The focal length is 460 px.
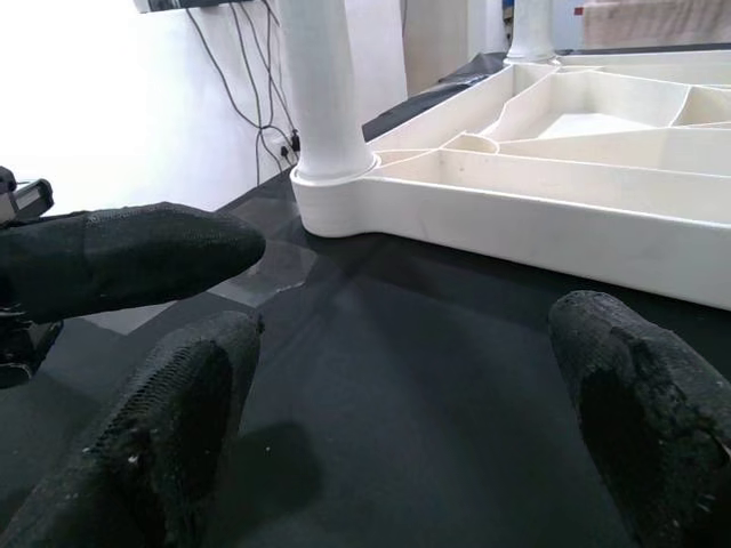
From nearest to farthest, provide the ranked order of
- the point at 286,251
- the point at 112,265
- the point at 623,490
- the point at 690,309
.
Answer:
the point at 623,490
the point at 112,265
the point at 690,309
the point at 286,251

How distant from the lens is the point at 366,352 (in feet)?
0.629

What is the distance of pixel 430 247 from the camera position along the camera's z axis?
0.255 metres

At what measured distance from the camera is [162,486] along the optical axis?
64 millimetres

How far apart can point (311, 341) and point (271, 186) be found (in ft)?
0.613

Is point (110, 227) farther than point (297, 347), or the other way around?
point (297, 347)

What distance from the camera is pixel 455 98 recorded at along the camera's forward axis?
36.5 cm

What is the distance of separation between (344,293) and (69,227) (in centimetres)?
12.5

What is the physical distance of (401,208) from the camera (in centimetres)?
24.8

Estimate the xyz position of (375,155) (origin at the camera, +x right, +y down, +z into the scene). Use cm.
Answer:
(0.7, -6.6, 27.3)

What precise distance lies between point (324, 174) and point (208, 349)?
0.189 metres

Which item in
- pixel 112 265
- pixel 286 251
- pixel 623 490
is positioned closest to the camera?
pixel 623 490

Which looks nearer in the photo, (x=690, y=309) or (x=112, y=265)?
(x=112, y=265)

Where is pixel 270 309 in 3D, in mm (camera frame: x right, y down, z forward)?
(-45, 20, 225)

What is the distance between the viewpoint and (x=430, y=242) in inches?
9.89

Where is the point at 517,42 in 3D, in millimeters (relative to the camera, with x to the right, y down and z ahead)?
(146, -215, 441)

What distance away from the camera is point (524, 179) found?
0.819 ft

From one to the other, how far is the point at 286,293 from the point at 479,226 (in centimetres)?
10.0

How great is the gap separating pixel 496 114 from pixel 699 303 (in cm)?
28.3

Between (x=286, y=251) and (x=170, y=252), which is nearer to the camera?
(x=170, y=252)

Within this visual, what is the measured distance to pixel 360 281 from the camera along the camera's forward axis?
9.30 inches

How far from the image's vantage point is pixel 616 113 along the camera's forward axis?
1.239ft

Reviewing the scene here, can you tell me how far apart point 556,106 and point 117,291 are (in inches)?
15.36
